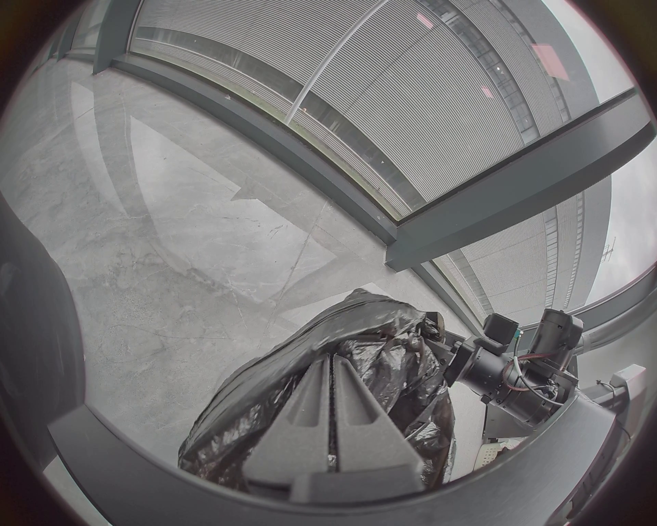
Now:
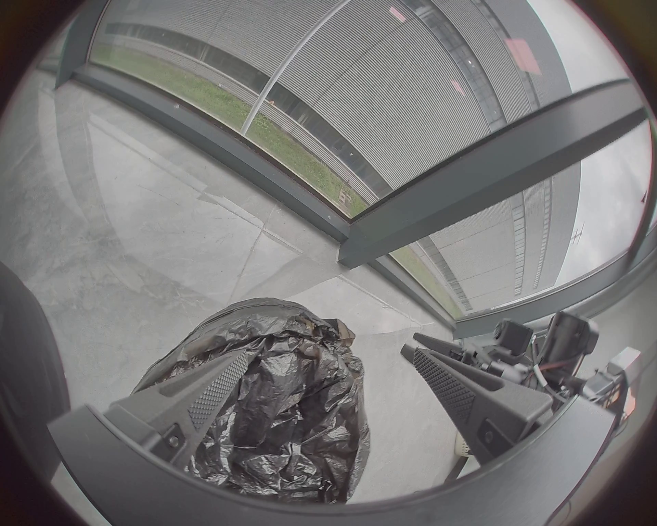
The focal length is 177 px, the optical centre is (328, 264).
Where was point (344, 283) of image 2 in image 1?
[390, 285]
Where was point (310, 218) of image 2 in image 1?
[359, 217]
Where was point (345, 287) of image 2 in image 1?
[391, 290]
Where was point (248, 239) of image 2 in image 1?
[302, 232]
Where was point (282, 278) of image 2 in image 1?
[334, 274]
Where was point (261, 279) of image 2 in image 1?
[314, 273]
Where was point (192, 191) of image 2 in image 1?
[246, 179]
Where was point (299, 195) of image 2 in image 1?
[350, 193]
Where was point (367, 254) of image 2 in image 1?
[413, 258]
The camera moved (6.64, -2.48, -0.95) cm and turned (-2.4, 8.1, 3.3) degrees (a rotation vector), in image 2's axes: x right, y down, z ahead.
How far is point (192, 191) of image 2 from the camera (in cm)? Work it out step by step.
In image 1: (246, 179)
Lens distortion: too large to triangulate
Estimated depth ≈ 31.6 cm
